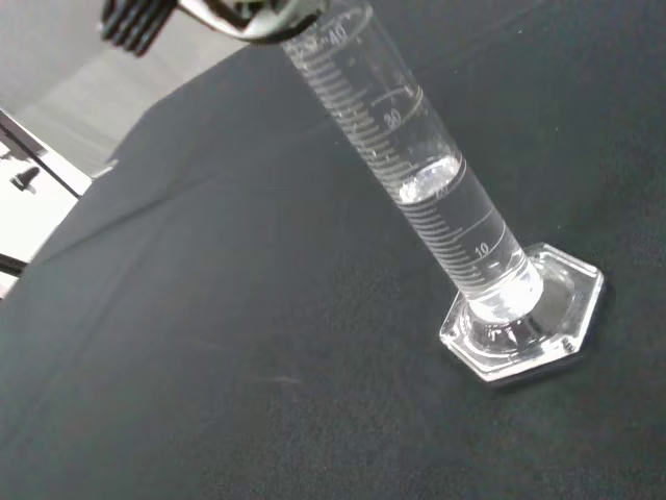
Let me know the depth of the spot at <161, 123>. [inches] Format: JSON
Answer: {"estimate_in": 32.7}
How much distance separates the camera from the spot at <623, 191> (inches)? Format: JSON
Answer: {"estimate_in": 10.1}
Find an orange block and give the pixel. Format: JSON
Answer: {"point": null}
Can you tell me whether the spot at <359, 383> or the cylinder at <437, 197> is closer to the camera? Format: JSON
Answer: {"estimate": "cylinder at <437, 197>"}
